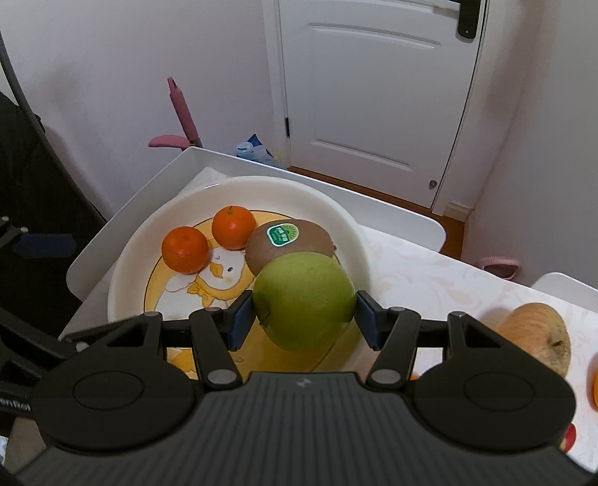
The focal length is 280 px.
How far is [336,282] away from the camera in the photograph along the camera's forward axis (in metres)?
0.120

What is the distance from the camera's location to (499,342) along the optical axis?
0.205 ft

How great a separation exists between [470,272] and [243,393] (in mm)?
226

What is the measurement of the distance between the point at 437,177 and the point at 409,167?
0.137 metres

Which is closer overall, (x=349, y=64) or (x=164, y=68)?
(x=164, y=68)

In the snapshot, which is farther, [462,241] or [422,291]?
[462,241]

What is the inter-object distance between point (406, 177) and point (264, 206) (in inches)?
43.43

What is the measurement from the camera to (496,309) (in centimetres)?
18.7

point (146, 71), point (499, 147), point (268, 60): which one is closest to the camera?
point (146, 71)

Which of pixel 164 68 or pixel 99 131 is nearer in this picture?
pixel 99 131

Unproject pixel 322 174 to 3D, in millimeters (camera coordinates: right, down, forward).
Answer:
(103, -289, 1437)

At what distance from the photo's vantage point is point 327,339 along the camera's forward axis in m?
0.118

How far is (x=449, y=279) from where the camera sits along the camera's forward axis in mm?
208

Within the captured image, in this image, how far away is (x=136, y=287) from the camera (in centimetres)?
19.6

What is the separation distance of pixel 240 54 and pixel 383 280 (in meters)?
1.025

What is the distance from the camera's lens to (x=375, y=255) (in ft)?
0.748

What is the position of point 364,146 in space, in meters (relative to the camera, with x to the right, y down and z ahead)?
(0.277, -0.372, 1.192)

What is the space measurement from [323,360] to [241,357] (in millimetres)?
56

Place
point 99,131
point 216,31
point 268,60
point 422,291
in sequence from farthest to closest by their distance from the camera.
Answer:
1. point 268,60
2. point 216,31
3. point 99,131
4. point 422,291

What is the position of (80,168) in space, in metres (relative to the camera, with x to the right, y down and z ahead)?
(-0.557, -0.152, 0.522)

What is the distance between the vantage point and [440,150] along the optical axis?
3.333ft

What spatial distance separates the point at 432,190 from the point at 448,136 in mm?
293

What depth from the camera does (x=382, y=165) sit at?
1221 millimetres
